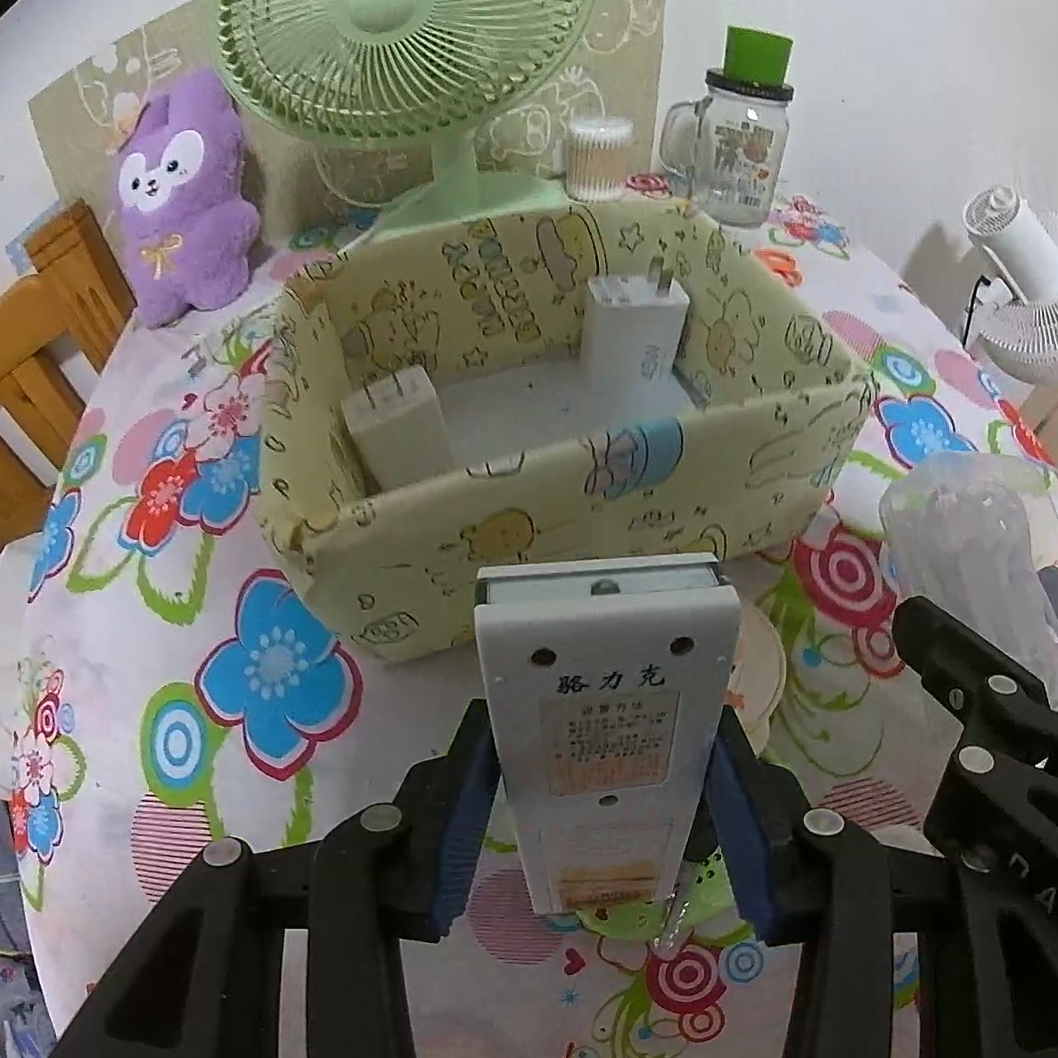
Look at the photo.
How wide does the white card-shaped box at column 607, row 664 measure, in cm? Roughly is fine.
4 centimeters
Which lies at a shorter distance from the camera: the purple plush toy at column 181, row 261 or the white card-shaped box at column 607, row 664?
the white card-shaped box
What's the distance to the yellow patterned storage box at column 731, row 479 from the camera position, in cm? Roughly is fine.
17 centimeters
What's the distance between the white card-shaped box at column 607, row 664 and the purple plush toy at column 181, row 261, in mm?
462 millimeters
